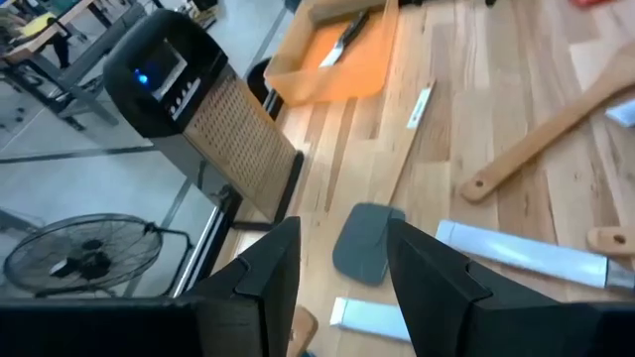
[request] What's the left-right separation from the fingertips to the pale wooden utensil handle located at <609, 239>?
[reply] 0.223 m to the right
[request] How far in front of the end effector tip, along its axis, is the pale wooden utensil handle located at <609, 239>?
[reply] 0.129 m
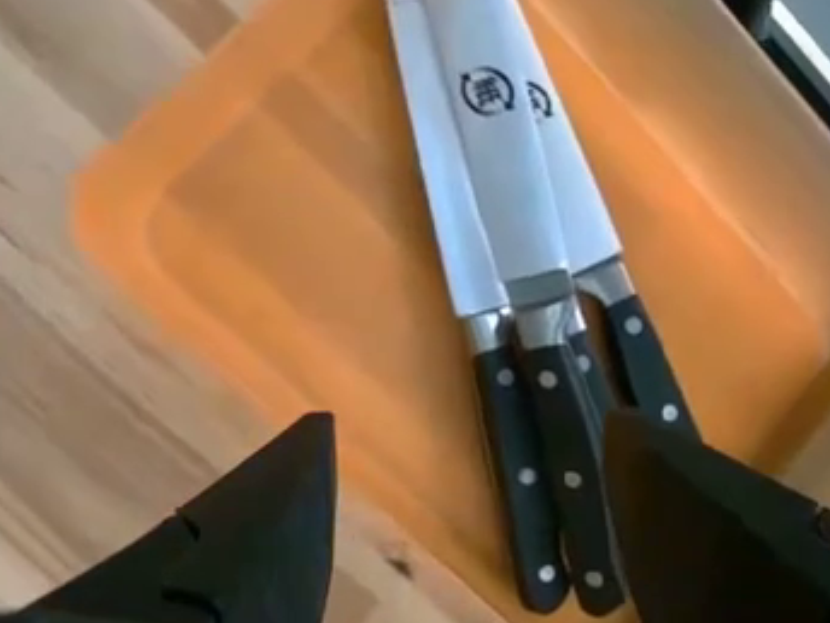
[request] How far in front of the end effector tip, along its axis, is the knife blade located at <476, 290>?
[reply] 0.162 m
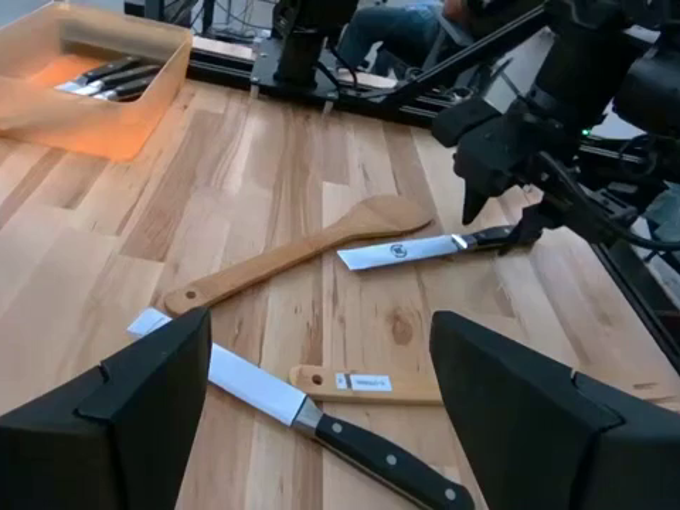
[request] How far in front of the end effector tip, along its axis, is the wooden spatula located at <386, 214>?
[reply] 0.374 m
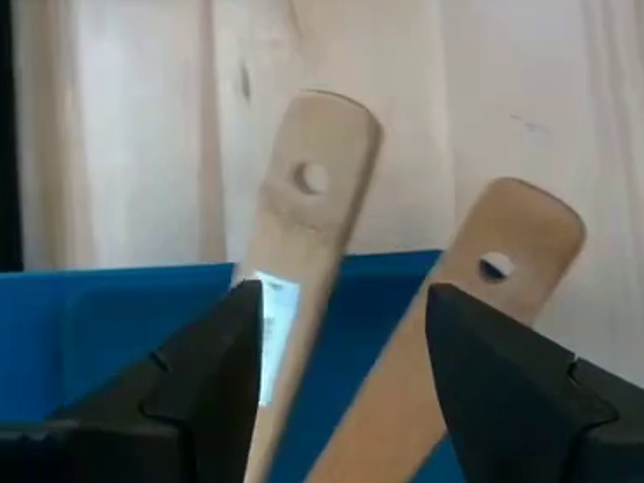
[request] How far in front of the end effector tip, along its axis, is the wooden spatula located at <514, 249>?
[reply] 0.014 m
